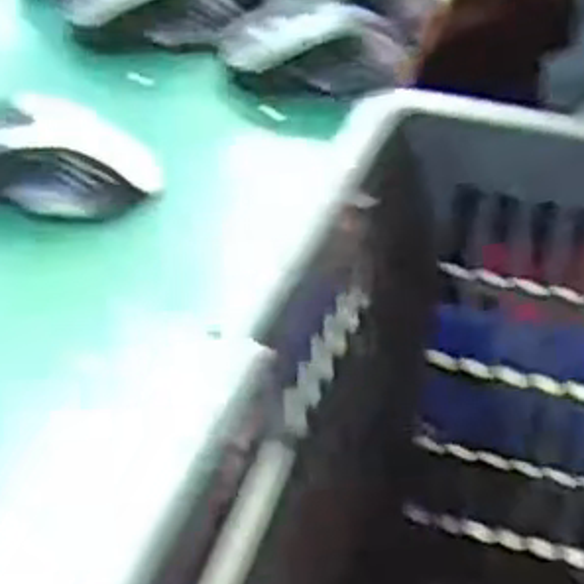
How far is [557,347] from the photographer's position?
639mm

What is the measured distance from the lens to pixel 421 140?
1.924 ft

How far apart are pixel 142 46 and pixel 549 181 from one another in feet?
0.966

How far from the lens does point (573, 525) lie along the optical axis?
1.098m

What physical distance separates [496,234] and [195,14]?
0.880ft

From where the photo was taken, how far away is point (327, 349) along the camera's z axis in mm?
557

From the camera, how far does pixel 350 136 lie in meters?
0.586

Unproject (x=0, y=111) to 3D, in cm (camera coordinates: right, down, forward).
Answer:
(-15.7, -9.7, 64.4)

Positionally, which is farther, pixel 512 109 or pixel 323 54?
pixel 323 54

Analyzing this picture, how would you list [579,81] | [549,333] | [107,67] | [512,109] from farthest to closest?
[579,81] → [107,67] → [549,333] → [512,109]

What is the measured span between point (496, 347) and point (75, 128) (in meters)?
0.252

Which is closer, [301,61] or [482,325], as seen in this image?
[482,325]

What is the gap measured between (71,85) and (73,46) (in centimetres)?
3.9

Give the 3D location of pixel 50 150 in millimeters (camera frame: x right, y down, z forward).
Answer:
(-123, -72, 607)

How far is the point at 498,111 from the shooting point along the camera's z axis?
1.862 ft

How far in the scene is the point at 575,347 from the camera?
0.635 metres

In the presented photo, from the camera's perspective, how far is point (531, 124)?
1.861 feet

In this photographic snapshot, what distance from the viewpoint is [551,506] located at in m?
1.102

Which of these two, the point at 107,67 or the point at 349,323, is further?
the point at 107,67

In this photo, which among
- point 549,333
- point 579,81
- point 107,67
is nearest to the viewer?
point 549,333

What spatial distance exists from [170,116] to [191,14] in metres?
0.087

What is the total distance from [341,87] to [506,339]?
0.196 m

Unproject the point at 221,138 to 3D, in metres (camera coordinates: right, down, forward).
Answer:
(-0.042, -0.090, 0.711)
